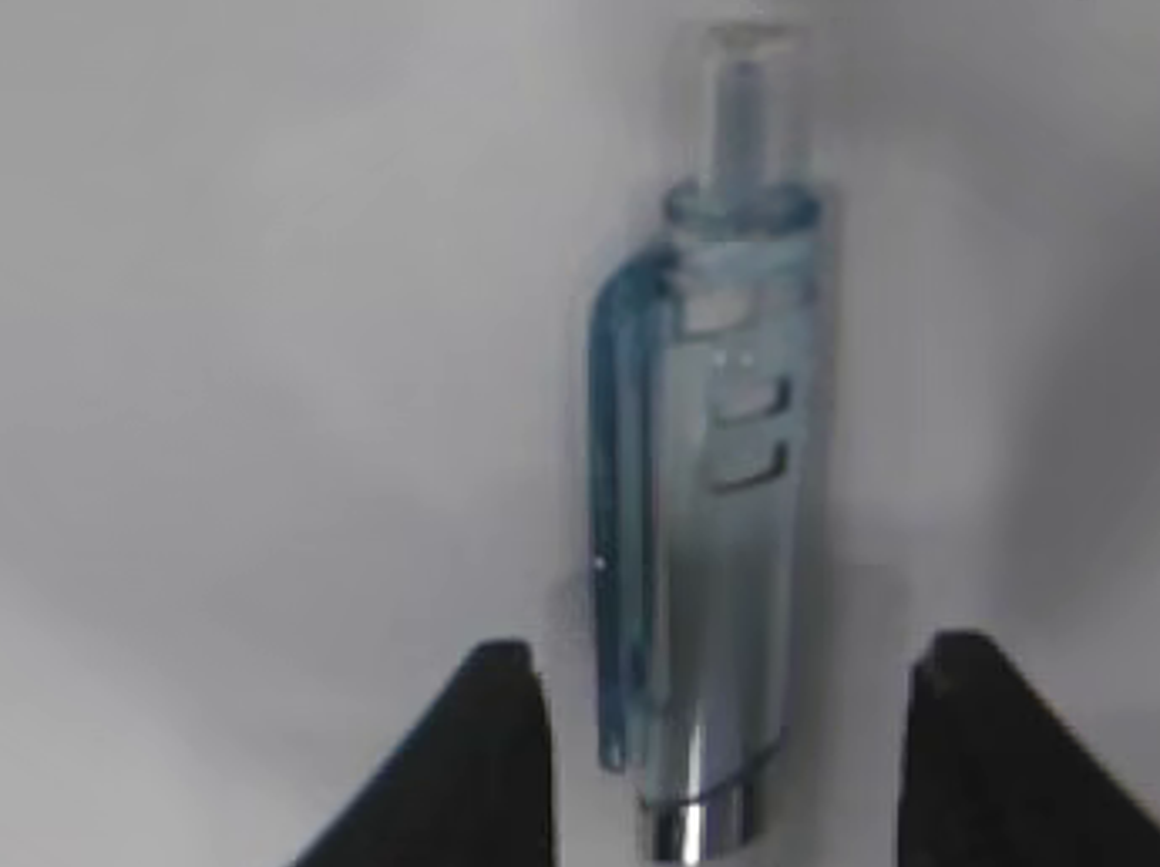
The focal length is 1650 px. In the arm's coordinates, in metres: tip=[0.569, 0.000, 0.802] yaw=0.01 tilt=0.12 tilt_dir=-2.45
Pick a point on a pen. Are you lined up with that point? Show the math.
Pen: pixel (721, 707)
Where the gripper would land: (718, 677)
Gap right in the picture ≈ 0.000 m
Gap up in the picture ≈ -0.003 m
Picture right, in the arm's axes = (cos(yaw), sin(yaw)) = (cos(0.01), sin(0.01)) = (1.000, 0.010)
Picture up, in the arm's axes = (-sin(yaw), cos(yaw)) = (-0.010, 1.000)
Move = gap right × picture right + gap up × picture up = 0.000 × (1.000, 0.010) + (-0.003) × (-0.010, 1.000) = (0.000, -0.003) m
Goal = tip + move = (0.569, 0.000) + (0.000, -0.003) = (0.569, -0.003) m
Distance to move = √(0.000² + (-0.003)²) = 0.003 m
Lined up (within 0.02 m)? 0.003 < 0.02, so yes
